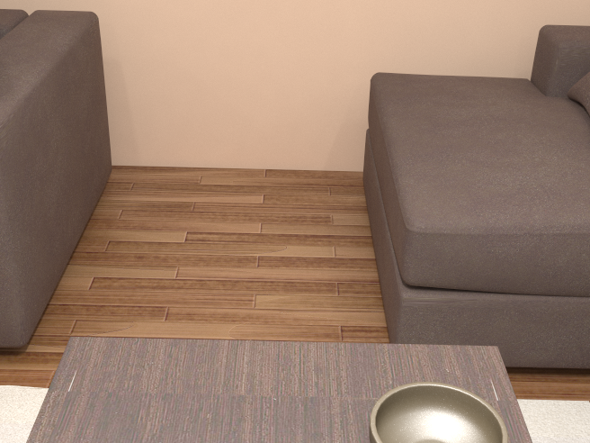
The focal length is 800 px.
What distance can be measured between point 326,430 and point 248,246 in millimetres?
1697

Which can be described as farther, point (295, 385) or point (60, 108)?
point (60, 108)

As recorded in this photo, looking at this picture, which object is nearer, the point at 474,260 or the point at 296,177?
the point at 474,260

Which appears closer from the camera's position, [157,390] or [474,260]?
[157,390]

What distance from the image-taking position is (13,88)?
7.51ft

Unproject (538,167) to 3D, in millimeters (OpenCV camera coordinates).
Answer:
(713, -160, 2333)

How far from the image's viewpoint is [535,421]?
2.22 meters

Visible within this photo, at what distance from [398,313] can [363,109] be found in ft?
4.81

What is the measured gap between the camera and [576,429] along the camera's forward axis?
7.21 feet

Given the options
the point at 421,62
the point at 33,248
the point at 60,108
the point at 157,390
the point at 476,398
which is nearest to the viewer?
the point at 476,398

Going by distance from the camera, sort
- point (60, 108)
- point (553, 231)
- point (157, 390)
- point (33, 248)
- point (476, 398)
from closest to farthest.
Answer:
point (476, 398), point (157, 390), point (553, 231), point (33, 248), point (60, 108)

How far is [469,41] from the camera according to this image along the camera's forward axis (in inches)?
133

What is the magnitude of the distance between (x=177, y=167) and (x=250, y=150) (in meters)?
0.35

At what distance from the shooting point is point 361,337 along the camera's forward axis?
255cm

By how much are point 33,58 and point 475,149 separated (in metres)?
1.42

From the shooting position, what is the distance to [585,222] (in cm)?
213

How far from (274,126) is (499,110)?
1.15 m

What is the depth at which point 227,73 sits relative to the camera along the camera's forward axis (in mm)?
3447

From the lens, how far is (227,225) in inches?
125

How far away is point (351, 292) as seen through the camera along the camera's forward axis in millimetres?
2779

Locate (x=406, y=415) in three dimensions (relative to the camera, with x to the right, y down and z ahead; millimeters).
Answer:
(193, 333, 1373)

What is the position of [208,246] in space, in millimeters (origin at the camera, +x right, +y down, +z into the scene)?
(-329, 94, 3032)

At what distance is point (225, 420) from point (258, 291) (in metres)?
1.38
